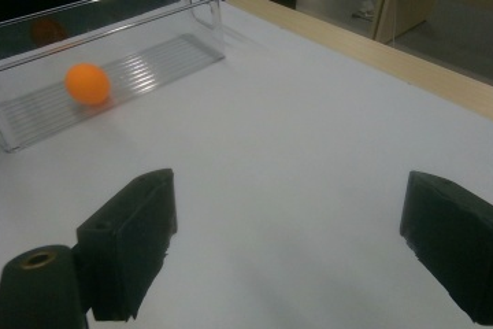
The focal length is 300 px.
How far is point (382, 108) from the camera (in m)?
0.30
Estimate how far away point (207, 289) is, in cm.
18.8
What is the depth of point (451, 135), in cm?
27.2
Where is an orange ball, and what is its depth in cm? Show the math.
Pixel: (86, 82)
Opposite edges: (73, 98), (102, 70)
Apparent size = √((102 − 73)² + (98 − 70)²) = 40 px
True size ≈ 4.0 cm
Distance from the camera = focal length × true size / apparent size = 300 × 4.0 / 40 = 30.0 cm
